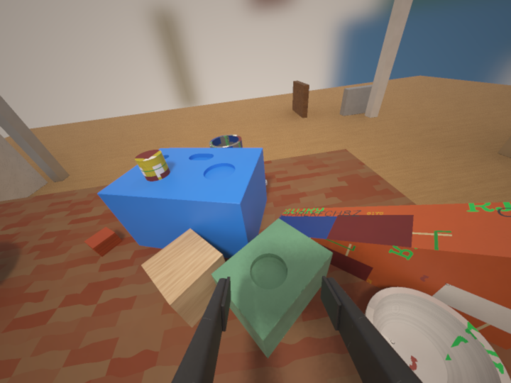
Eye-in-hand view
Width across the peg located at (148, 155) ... 2.2 cm
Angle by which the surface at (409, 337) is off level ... 0 deg
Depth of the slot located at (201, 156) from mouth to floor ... 0.5 cm
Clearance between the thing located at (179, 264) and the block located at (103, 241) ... 9.5 cm
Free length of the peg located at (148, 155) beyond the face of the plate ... 2.1 cm
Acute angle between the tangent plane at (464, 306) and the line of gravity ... 0 deg
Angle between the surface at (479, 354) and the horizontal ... 79 deg
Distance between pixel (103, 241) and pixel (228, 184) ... 16.1 cm
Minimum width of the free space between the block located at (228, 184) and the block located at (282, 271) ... 0.8 cm
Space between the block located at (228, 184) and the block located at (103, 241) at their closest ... 2.6 cm
